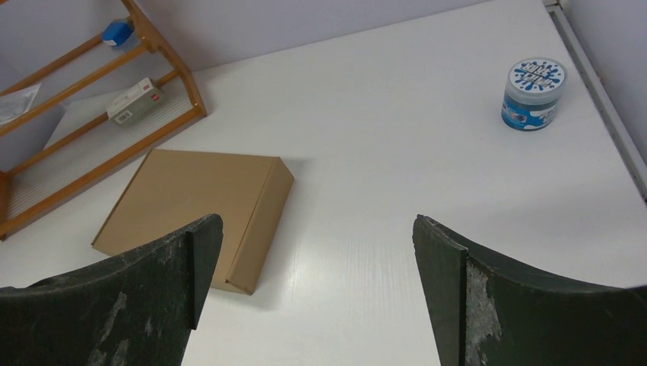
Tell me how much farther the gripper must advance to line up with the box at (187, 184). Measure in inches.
9.1 inches ahead.
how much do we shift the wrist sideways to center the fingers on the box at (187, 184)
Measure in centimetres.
From here, 20.9 centimetres left.
